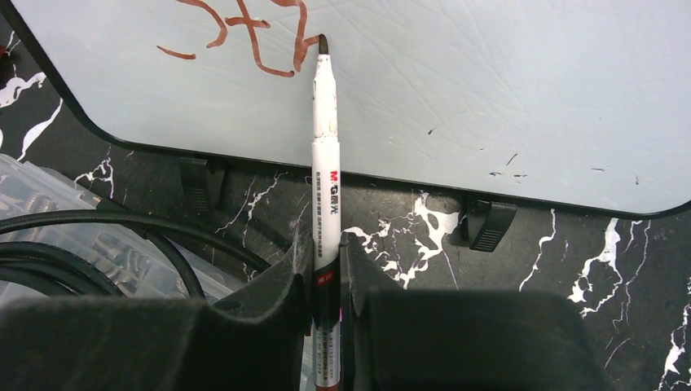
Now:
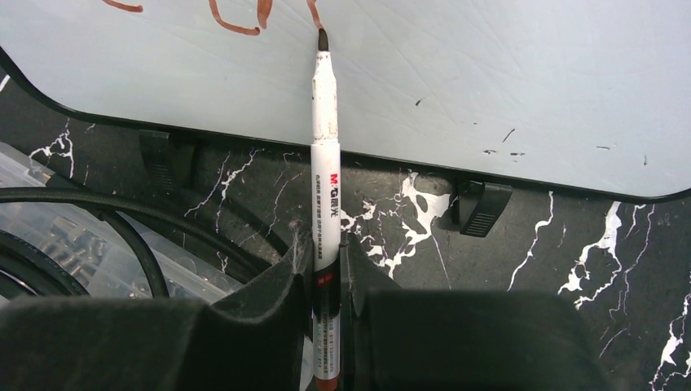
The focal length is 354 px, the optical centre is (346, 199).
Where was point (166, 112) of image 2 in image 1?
[204, 142]
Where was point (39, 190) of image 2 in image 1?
[91, 212]
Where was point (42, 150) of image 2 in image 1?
[86, 175]
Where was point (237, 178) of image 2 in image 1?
[262, 200]
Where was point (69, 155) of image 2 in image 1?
[110, 179]
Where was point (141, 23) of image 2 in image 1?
[193, 68]
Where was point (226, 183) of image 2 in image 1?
[252, 204]
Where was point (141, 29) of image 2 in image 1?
[192, 72]
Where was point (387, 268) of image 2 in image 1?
[401, 281]
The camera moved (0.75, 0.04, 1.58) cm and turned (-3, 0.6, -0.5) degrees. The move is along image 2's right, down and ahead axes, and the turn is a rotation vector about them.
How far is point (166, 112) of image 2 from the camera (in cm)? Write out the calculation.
Same point in image 1: (204, 142)
Lens distortion: small
Corrected for the turn = (204, 142) rotated by (3, -0.6, 0.5) degrees = (199, 121)
Shift in x = 199 - 166 = 33 px
Pixels from centre = 199 - 346 = -147 px
Depth = (focal length * move right - pixels from centre * move ahead) / shift = (354 * 0.75 - (-147) * 1.58) / 33 = (265.5 - (-232.26)) / 33 = 497.76 / 33 = 15.1 cm
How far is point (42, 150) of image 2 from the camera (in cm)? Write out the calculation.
Same point in image 1: (86, 175)
Lens distortion: small
Corrected for the turn = (86, 175) rotated by (3, -0.6, 0.5) degrees = (79, 154)
Shift in x = 79 - 42 = 37 px
Pixels from centre = 79 - 346 = -267 px
Depth = (focal length * move right - pixels from centre * move ahead) / shift = (354 * 0.75 - (-267) * 1.58) / 37 = (265.5 - (-421.86)) / 37 = 687.36 / 37 = 18.6 cm
